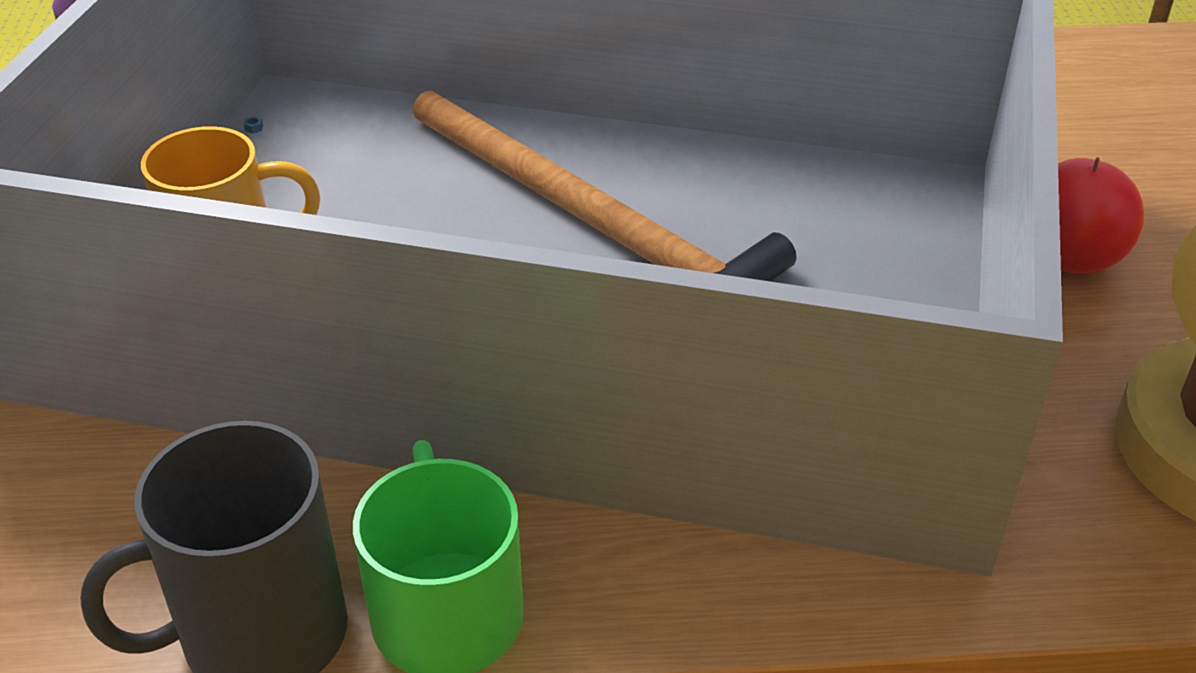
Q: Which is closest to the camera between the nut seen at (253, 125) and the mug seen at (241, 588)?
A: Comparing the nut seen at (253, 125) with the mug seen at (241, 588), the nearer to the camera is the mug.
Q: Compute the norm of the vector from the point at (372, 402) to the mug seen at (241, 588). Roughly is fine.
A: The distance separating the point at (372, 402) and the mug seen at (241, 588) is roughly 16 cm.
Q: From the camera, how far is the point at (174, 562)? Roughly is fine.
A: The scene depth at the point at (174, 562) is 61 cm.
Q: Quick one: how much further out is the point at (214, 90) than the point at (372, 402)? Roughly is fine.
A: Compared with the point at (372, 402), the point at (214, 90) is farther from the lens by 28 cm.
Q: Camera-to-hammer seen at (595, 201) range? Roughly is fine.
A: The range from the camera to the hammer seen at (595, 201) is 94 cm.
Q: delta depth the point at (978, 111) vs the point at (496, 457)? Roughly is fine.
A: The front-to-back separation from the point at (496, 457) back to the point at (978, 111) is 22 cm.
